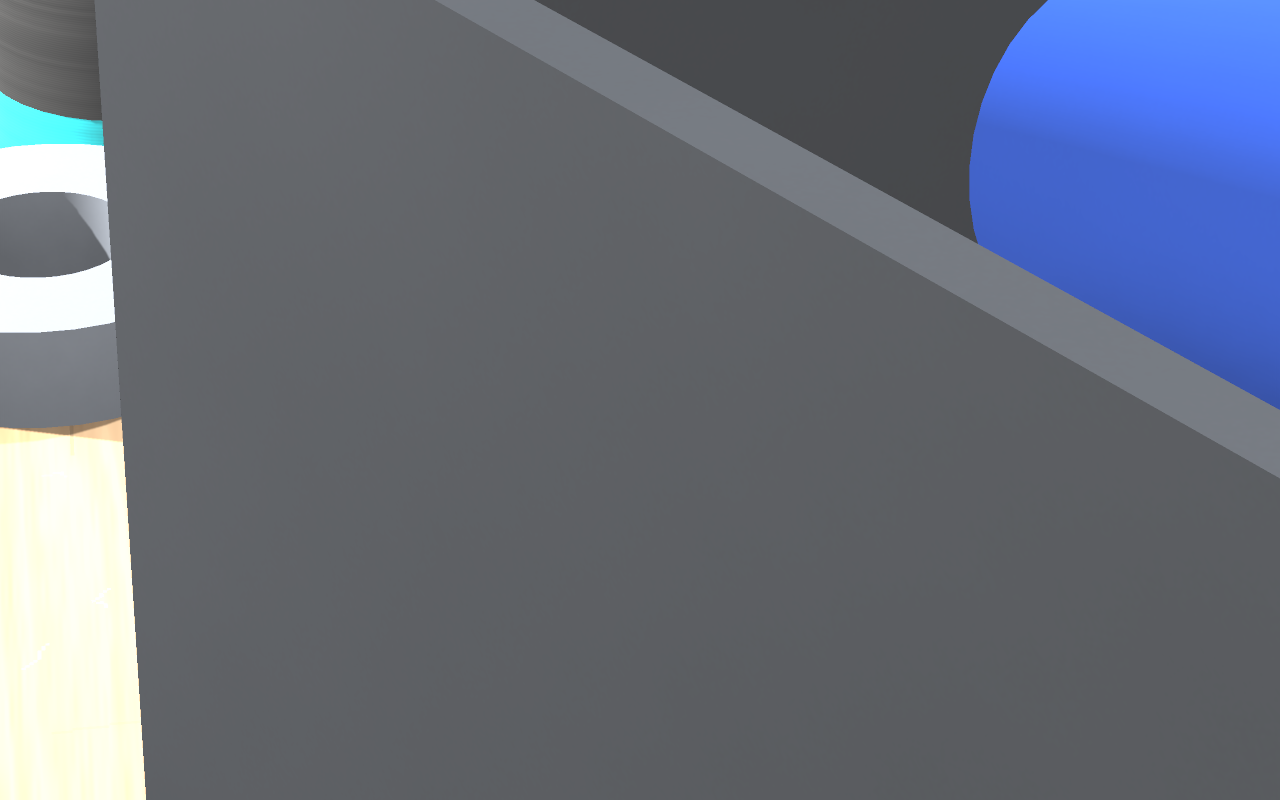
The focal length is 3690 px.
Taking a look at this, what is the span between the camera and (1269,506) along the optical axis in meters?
0.312

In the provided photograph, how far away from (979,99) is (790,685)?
0.625 ft

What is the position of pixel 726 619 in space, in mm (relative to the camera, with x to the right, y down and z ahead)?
(9, 23, 383)

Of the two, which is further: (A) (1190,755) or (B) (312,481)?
(B) (312,481)

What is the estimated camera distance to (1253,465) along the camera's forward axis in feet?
1.025

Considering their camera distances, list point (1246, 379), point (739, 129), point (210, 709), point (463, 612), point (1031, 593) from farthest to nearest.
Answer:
point (210, 709)
point (1246, 379)
point (463, 612)
point (739, 129)
point (1031, 593)

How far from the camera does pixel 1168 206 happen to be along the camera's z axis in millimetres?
455

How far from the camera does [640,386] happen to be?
0.381 metres

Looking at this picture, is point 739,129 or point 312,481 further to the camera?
point 312,481

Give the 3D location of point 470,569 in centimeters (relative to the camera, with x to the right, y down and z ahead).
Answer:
(-1.9, 1.9, 42.0)

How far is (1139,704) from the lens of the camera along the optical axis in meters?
0.334

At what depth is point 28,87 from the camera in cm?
70.6

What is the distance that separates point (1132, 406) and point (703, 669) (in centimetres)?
8.1

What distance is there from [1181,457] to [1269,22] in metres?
0.150

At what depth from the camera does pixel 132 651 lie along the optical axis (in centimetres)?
58.0

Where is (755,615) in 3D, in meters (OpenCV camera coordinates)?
(0.012, 0.022, 0.378)

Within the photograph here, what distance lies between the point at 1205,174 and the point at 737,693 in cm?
10.5

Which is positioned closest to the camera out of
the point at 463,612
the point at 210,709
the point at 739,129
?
the point at 739,129

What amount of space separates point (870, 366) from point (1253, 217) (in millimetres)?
108

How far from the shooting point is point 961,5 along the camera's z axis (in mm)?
538

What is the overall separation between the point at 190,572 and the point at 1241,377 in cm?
13.6

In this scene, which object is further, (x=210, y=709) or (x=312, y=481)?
(x=210, y=709)

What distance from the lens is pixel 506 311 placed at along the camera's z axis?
397mm
